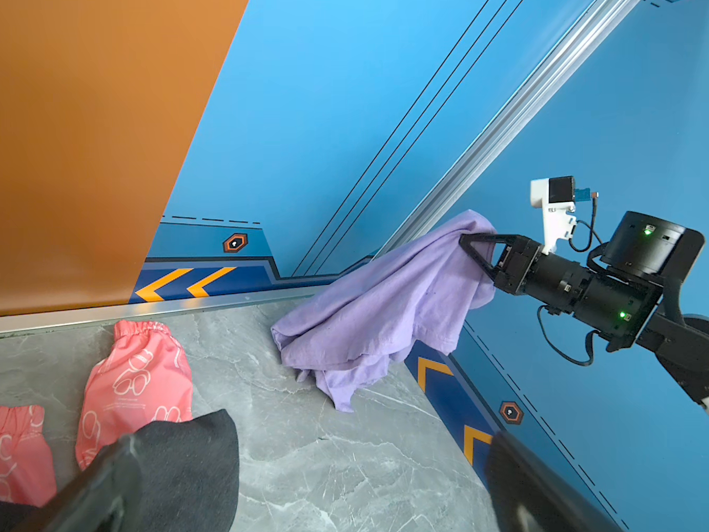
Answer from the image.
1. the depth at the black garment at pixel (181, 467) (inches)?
The black garment at pixel (181, 467) sits about 10.4 inches away.
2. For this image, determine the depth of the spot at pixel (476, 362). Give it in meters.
That's 0.821 meters.
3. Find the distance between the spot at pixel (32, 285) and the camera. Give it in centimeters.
The spot at pixel (32, 285) sits about 39.9 centimeters away.
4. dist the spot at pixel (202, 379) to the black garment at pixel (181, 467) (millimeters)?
255 millimeters or so.
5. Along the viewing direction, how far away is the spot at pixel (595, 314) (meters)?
Approximately 0.426 meters.
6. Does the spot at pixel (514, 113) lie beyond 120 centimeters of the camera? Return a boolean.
False
